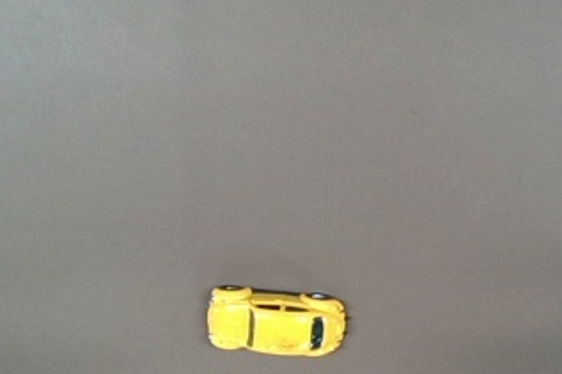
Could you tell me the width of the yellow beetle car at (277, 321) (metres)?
Probably around 0.047 metres.
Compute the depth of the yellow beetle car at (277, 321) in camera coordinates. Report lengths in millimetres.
Roughly 508 millimetres from the viewpoint.
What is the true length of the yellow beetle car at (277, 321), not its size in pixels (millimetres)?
Roughly 108 millimetres.
